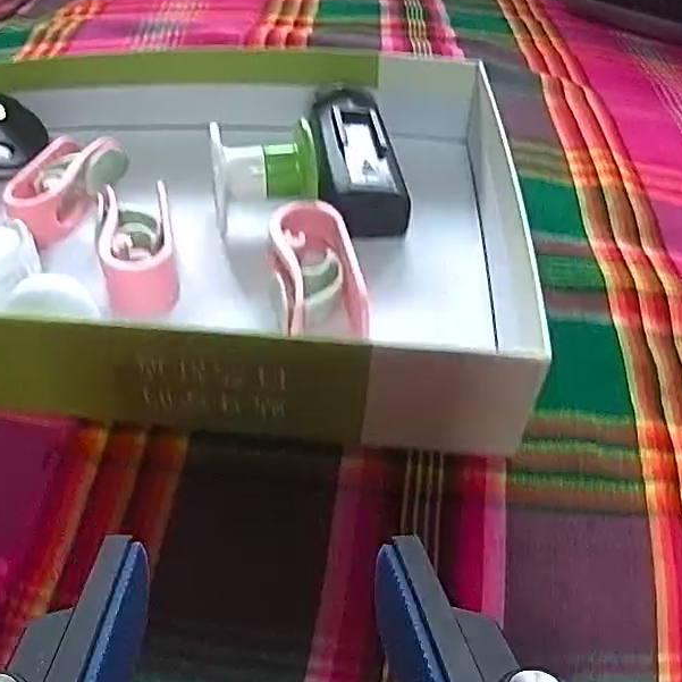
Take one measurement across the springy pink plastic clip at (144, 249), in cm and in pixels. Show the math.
Real size ≈ 2.1 cm
Opposite edges: (98, 254), (175, 246)
Size in the image = √((175 - 98)² + (254 - 246)²) = 77 px
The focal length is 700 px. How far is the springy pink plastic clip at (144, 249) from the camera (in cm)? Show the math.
Distance from the camera = focal length · real size / size in the image = 700 · 2.1 / 77 = 19.1 cm
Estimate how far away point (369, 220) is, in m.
0.206
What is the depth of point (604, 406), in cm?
16.7
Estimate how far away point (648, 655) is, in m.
0.124
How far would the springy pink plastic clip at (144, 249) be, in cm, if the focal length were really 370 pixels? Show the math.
Distance from the camera = focal length · real size / size in the image = 370 · 2.1 / 77 = 10.1 cm
